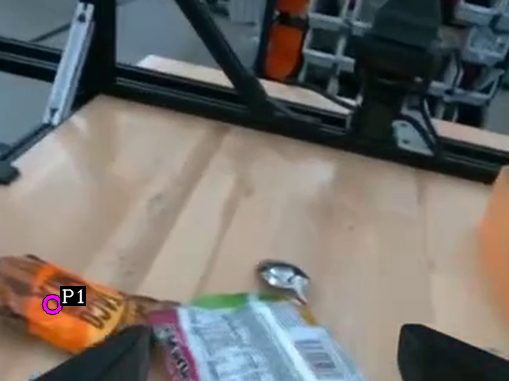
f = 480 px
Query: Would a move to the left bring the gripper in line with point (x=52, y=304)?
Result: Yes.
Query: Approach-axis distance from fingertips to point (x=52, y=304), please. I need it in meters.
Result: Roughly 0.186 metres.
